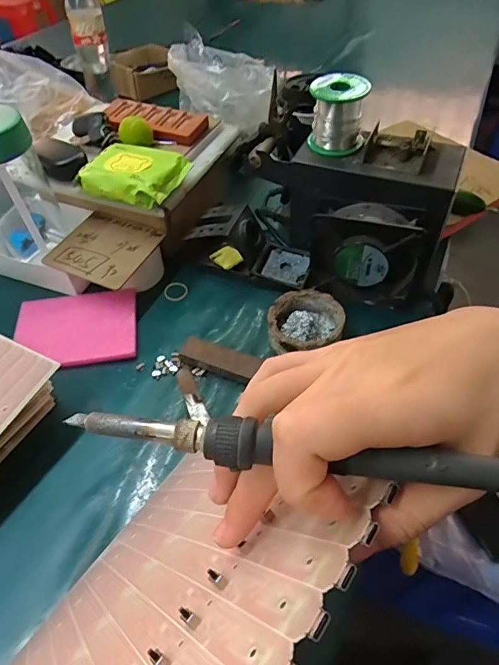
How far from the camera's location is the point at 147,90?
1.005 metres

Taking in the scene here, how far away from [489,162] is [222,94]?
1.550ft

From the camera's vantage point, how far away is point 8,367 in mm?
414

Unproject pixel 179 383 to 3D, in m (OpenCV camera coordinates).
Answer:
(-0.076, 0.056, 0.481)

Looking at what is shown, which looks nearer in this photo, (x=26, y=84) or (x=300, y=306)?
(x=300, y=306)

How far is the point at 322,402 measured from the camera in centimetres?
15.7

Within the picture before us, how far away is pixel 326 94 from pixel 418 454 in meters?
0.453

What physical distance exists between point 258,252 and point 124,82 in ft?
2.339

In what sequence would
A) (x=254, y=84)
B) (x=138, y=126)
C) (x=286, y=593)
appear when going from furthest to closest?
1. (x=254, y=84)
2. (x=138, y=126)
3. (x=286, y=593)

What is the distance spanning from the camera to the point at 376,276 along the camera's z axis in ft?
1.687

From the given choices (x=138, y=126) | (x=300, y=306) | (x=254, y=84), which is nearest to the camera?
(x=300, y=306)

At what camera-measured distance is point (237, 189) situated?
0.726 m

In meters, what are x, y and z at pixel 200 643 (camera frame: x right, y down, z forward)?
(-0.018, 0.116, 0.164)

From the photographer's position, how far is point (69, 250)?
559 millimetres

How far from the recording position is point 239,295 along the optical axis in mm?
570

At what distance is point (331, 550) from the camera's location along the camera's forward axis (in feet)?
0.516

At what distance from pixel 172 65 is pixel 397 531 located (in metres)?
0.771

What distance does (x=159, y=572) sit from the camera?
0.238 metres

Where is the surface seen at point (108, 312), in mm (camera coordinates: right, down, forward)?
(-174, -25, 542)

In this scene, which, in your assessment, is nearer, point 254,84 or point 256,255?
point 256,255

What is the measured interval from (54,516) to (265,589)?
31.0cm

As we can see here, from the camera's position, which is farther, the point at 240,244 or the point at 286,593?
the point at 240,244

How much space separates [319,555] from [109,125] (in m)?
0.633
